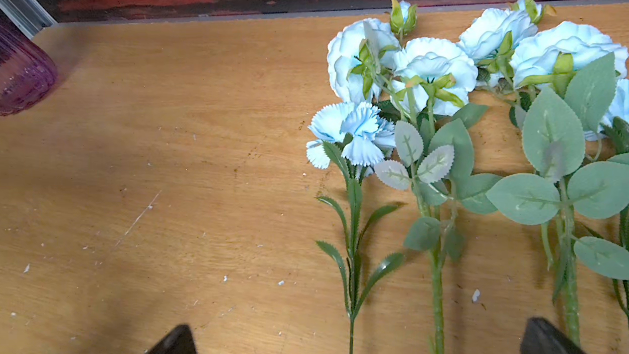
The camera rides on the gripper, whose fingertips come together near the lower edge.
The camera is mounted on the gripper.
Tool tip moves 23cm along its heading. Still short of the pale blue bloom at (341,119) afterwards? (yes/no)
no
